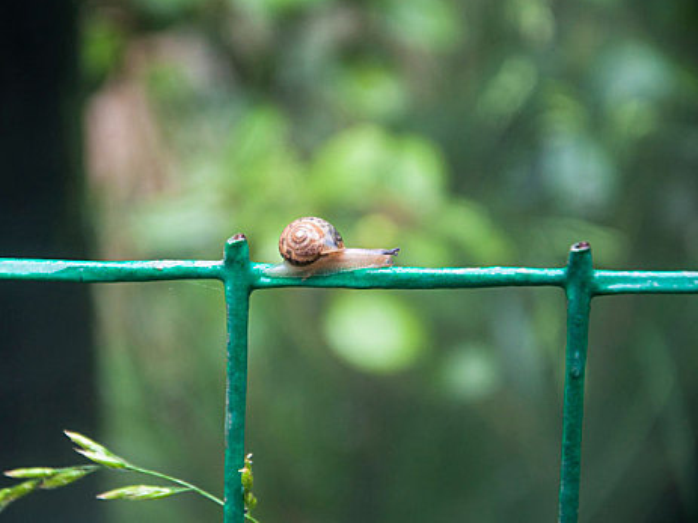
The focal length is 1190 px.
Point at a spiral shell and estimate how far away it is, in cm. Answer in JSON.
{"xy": [309, 240], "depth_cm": 18.8}
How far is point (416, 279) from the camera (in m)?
0.17
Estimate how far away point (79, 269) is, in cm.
17.0
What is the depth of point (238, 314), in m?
0.17
